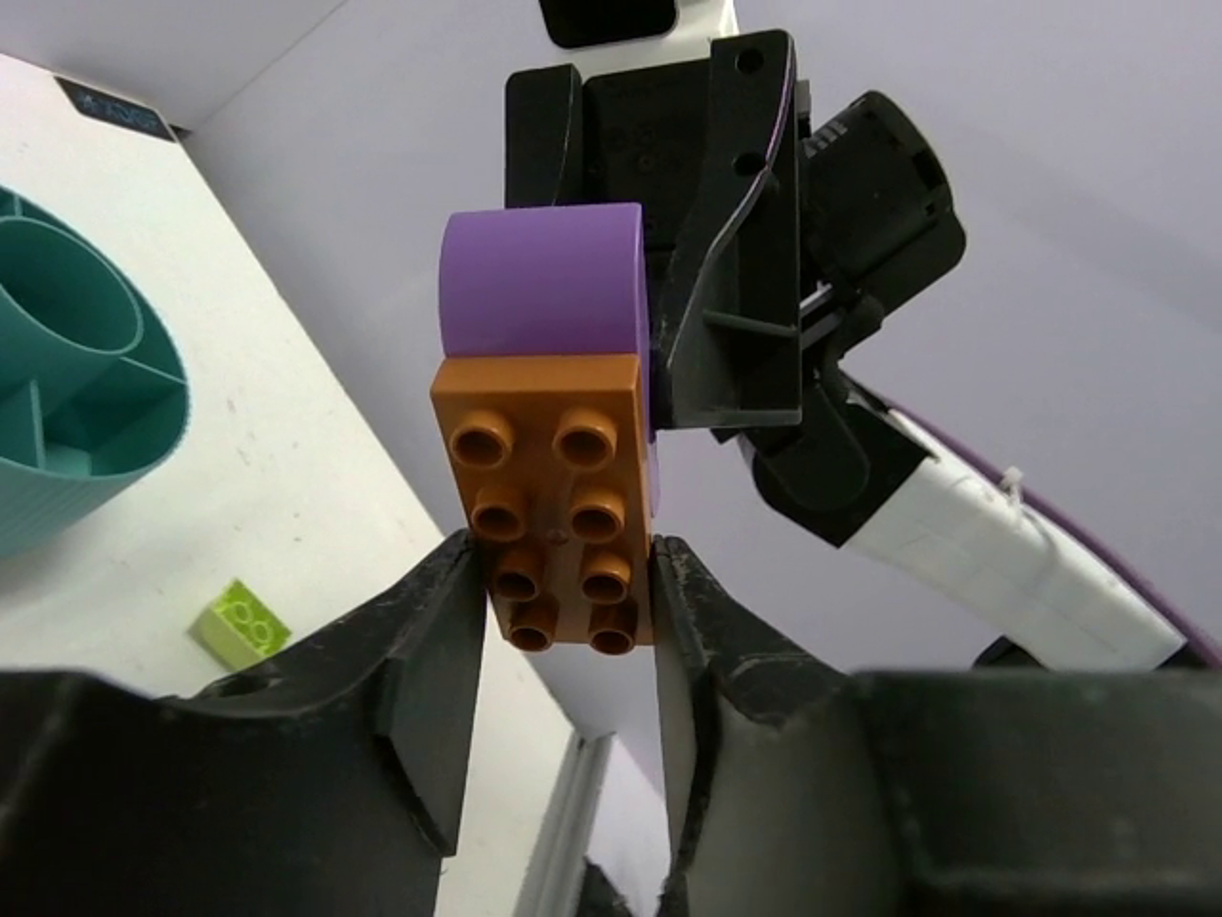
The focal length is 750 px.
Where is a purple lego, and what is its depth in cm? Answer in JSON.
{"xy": [541, 281], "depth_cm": 11.6}
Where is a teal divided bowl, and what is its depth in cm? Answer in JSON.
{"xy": [96, 402], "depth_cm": 34.5}
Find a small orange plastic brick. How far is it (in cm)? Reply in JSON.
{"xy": [545, 430], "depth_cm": 11.9}
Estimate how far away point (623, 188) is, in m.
0.214
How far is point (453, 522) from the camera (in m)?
0.780
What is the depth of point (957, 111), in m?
0.621
